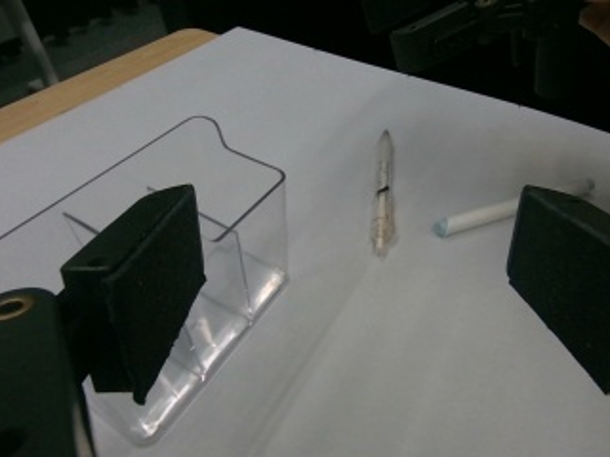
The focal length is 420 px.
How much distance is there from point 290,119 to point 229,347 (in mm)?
248

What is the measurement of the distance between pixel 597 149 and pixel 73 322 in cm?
43.8

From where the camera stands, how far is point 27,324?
6.4 centimetres

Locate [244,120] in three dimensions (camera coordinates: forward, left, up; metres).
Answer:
(0.408, 0.058, 0.105)

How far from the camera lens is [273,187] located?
20.7 centimetres

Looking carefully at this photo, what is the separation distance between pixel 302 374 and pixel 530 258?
0.16 meters

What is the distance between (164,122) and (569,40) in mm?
341

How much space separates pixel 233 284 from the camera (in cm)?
20.9

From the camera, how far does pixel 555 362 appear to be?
22.9 centimetres

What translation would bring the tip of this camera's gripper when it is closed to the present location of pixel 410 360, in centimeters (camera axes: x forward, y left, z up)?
(12.2, -4.5, -7.4)

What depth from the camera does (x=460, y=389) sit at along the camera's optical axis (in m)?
0.22

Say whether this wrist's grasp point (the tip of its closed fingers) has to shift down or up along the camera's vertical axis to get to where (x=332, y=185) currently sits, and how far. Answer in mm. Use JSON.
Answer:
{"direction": "up", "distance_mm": 37}

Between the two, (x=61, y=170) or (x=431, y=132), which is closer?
(x=61, y=170)

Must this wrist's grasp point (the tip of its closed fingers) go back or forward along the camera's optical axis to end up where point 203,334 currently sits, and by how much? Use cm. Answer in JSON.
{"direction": "forward", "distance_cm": 9.3}

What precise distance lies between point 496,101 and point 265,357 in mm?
359

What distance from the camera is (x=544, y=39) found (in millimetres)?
259

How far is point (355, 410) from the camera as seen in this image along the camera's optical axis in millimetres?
216

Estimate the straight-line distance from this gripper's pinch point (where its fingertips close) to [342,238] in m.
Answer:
0.19

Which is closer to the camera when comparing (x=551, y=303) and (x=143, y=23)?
(x=551, y=303)

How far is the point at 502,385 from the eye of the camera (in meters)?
0.22

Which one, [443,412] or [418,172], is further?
[418,172]

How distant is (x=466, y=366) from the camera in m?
0.23

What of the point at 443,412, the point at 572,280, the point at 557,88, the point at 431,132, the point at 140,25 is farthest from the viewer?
the point at 140,25

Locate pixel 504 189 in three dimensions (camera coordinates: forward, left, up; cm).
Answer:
(33.2, -16.4, 3.2)

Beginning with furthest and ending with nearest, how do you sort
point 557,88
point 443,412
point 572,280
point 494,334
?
1. point 557,88
2. point 494,334
3. point 443,412
4. point 572,280

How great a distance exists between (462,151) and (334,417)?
0.26m

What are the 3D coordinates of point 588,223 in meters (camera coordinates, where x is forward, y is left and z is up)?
(0.079, -0.056, 0.001)
